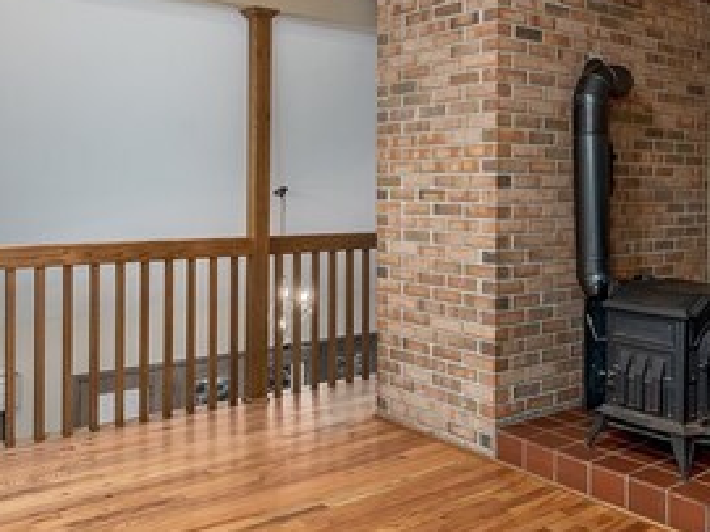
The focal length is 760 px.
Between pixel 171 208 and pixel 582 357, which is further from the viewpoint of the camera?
pixel 171 208

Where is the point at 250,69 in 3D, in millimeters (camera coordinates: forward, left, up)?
(4280, 615, 1153)

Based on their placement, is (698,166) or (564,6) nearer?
(564,6)

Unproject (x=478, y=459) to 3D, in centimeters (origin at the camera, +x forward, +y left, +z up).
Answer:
(355, -55, -86)

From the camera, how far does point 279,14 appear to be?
4.29 m

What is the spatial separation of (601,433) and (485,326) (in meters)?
0.68

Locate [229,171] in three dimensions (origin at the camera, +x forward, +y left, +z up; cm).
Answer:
(556, 94, 72)

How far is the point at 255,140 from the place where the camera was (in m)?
4.34

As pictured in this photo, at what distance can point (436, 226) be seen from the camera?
3.71 meters

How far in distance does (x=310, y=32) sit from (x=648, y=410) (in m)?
2.98

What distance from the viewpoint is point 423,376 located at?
386 centimetres

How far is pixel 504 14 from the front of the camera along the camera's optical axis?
10.9 ft

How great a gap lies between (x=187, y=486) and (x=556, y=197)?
2.11 metres

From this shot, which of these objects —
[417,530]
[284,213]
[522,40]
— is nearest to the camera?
[417,530]

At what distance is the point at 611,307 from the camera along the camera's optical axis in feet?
10.9

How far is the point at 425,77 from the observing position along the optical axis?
12.1 ft

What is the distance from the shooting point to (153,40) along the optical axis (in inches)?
171

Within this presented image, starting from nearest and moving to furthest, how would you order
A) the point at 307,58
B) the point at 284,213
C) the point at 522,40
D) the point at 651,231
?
1. the point at 522,40
2. the point at 651,231
3. the point at 307,58
4. the point at 284,213

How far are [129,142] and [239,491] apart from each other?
8.89 feet

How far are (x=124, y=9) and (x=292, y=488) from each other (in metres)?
2.70

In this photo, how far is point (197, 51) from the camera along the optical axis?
4.56 m

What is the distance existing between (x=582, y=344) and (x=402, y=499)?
4.31 ft

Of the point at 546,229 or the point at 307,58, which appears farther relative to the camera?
the point at 307,58
